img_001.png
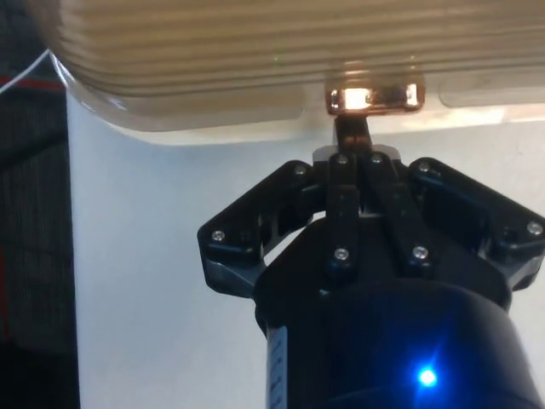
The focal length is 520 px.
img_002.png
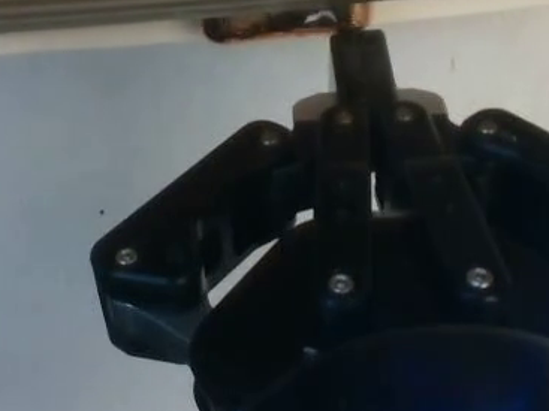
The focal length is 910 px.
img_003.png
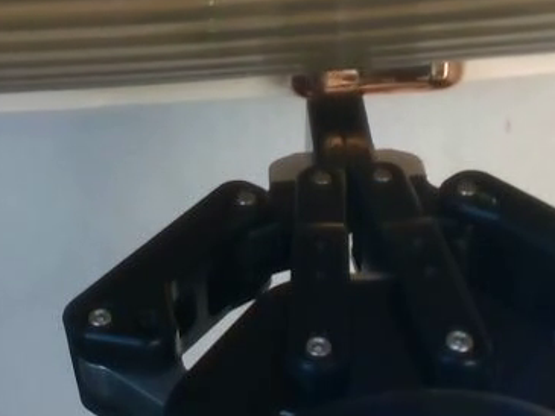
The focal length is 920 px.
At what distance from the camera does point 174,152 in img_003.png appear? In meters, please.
about 0.42 m
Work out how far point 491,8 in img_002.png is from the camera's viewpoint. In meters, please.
about 0.39 m
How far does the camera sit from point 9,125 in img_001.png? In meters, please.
about 1.33 m
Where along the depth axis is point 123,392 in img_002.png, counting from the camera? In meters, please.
about 0.49 m
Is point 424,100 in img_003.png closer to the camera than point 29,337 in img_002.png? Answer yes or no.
yes
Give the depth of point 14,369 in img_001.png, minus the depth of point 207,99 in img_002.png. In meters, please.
1.18 m
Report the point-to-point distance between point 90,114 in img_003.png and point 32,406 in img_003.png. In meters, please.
about 0.17 m
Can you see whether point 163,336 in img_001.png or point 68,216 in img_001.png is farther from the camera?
point 68,216 in img_001.png
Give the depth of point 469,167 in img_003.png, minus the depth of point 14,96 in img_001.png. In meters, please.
-0.89 m
